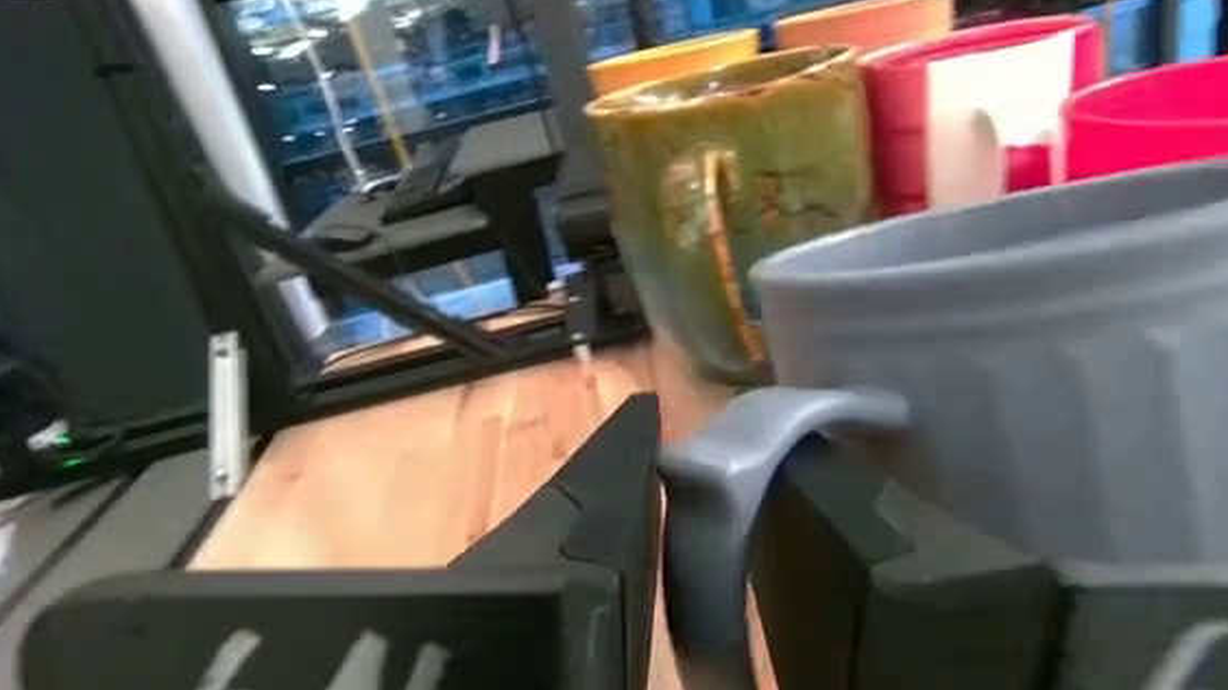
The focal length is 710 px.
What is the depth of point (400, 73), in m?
3.42
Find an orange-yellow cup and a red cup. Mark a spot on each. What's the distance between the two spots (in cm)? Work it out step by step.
Orange-yellow cup: pixel (906, 16), depth ~ 31.8 cm
Red cup: pixel (1152, 101), depth ~ 21.1 cm
Offset across the image ~ 7.6 cm
Depth offset = 31.8 - 21.1 = 10.7 cm
Straight-line distance = sqrt(offset across the image**2 + depth offset**2) = sqrt(7.6**2 + 10.7**2) = 13.1 cm
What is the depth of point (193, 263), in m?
0.63
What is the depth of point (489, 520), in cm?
48.1
